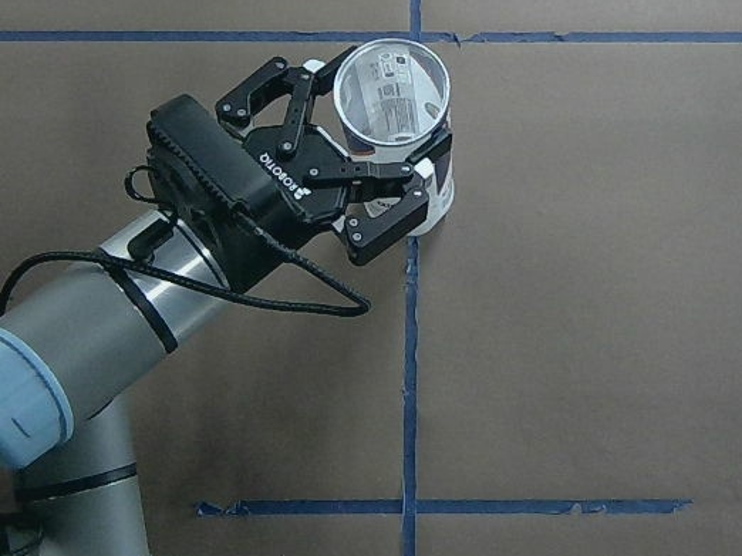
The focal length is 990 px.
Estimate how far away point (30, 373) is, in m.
0.523
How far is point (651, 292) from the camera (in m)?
0.819
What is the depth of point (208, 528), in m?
0.751
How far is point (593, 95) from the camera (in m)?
0.882
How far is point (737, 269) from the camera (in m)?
0.824
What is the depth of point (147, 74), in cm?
88.4
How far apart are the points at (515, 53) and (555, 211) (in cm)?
15.2
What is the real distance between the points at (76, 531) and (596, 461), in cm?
38.0
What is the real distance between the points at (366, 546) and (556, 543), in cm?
14.3
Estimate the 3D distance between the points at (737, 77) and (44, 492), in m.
0.642
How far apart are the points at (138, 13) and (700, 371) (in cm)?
57.8
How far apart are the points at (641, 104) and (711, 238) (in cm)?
13.2
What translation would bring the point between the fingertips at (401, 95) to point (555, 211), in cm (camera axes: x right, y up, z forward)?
12.4, -8.7, 16.7
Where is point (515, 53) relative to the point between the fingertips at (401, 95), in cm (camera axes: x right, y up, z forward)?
9.4, 5.2, 22.2
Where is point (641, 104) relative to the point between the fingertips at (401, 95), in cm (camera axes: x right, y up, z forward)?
20.5, 0.5, 20.6
